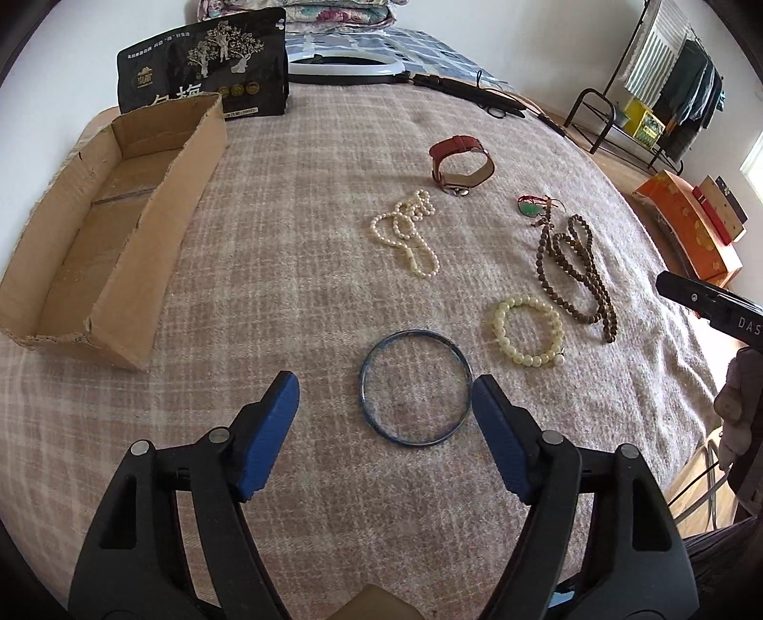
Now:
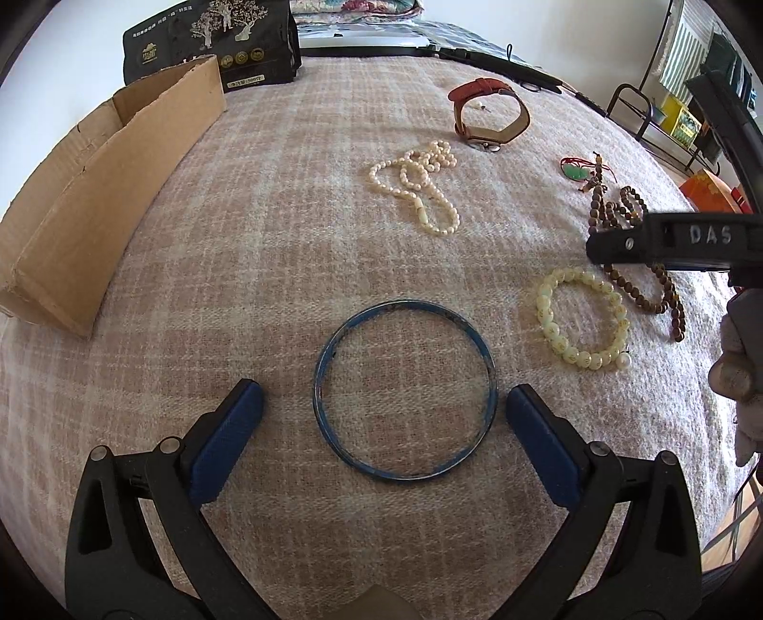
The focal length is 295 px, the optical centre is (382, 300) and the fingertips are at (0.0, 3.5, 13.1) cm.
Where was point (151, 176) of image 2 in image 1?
[180, 220]
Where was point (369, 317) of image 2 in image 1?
[386, 342]
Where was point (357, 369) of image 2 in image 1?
[382, 375]
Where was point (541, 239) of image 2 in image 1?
[498, 273]
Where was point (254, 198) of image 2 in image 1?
[282, 247]
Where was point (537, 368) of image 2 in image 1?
[496, 367]
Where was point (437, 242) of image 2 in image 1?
[424, 283]
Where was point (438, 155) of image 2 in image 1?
[420, 206]
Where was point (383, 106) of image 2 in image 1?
[371, 150]
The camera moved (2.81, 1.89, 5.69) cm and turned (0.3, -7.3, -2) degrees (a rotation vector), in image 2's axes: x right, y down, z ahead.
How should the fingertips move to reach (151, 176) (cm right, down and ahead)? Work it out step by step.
Match in image 1: (180, 220)
Lens distortion: too large to triangulate
Estimated depth ≈ 13.7 cm
Right of the camera ≈ -15.3 cm
Down from the camera ≈ -8.3 cm
Offset = (right, down, depth) - fingertips = (-15.3, -8.3, 13.7) - (0.0, 3.5, 13.1) = (-15.3, -11.8, 0.6) cm
Between the fingers? no
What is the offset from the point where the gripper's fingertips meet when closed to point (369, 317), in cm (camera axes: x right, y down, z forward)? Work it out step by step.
Match in image 1: (386, 342)
Lens distortion: small
Corrected for the turn = (386, 342) rotated by (-0.3, 7.3, 2) degrees = (422, 345)
Disparity in x = 422 - 369 = 53 px
Pixels from centre = 422 - 382 = 40 px
Depth = (focal length * move right - pixels from centre * move ahead) / disparity = (295 * 2.81 - 40 * 5.69) / 53 = (828.95 - 227.6) / 53 = 601.35 / 53 = 11.3 cm
Right of the camera = (x - centre x) * depth / focal length = (369 - 382) * 11.3 / 295 = -0.5 cm
Down from the camera = (y - centre y) * depth / focal length = (317 - 300) * 11.3 / 295 = 0.7 cm
Offset = (right, down, depth) - fingertips = (-0.5, 0.7, 11.3) - (0.0, 3.5, 13.1) = (-0.5, -2.8, -1.8) cm
Between the fingers? no
